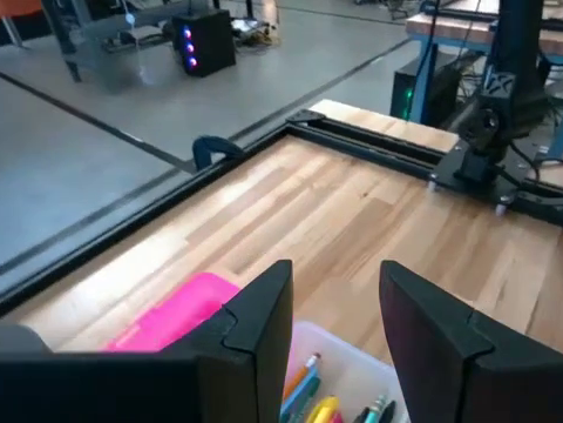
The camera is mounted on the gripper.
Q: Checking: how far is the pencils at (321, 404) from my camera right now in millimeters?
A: 348 millimetres
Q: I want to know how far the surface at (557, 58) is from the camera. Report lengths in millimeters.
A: 1109 millimetres
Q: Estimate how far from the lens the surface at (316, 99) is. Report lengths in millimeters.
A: 3112 millimetres
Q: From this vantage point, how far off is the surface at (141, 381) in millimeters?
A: 35 millimetres
